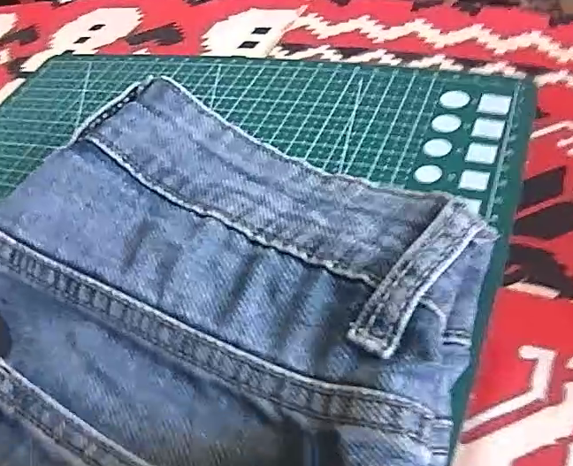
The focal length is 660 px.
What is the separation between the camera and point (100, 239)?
0.230 m

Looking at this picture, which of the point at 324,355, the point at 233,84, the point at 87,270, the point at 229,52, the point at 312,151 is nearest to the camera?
the point at 324,355

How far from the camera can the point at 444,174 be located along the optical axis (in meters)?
0.261

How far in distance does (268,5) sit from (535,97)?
0.196 metres

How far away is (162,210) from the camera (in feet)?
0.781

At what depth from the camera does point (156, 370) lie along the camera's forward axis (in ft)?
0.634

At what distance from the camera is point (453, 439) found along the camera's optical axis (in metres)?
0.179

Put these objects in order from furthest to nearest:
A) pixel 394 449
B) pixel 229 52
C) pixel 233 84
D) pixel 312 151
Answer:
pixel 229 52 → pixel 233 84 → pixel 312 151 → pixel 394 449

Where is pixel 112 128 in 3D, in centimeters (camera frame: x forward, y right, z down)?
(26.0, -7.1, -4.3)

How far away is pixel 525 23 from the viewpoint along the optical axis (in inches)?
13.70

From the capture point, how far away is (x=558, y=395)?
184 millimetres

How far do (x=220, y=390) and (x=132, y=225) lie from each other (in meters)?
0.078

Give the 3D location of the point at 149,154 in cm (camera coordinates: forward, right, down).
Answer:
(25.7, -5.4, -3.2)

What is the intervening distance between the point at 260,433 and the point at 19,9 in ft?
1.548

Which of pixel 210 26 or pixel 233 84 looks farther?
pixel 210 26

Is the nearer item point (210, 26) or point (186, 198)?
point (186, 198)

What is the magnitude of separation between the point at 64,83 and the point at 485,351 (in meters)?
0.300

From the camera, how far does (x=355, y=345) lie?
0.178 metres

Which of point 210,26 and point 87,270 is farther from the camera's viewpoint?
point 210,26

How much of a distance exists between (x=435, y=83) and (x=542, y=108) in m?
0.054

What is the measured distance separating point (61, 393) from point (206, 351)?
4.9 centimetres

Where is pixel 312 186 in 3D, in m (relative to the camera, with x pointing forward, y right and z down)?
(0.235, 0.009, -0.017)

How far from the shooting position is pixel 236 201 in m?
0.235
